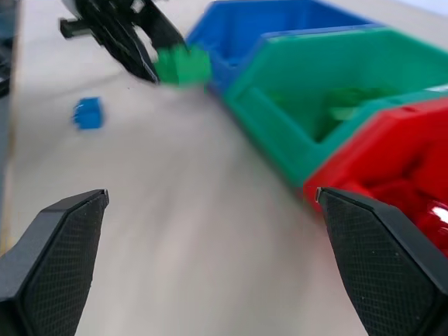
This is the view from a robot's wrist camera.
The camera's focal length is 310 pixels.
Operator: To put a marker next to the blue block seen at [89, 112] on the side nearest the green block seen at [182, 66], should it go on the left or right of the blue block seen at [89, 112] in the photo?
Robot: right
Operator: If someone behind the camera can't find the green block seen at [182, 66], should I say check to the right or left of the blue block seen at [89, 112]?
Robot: right
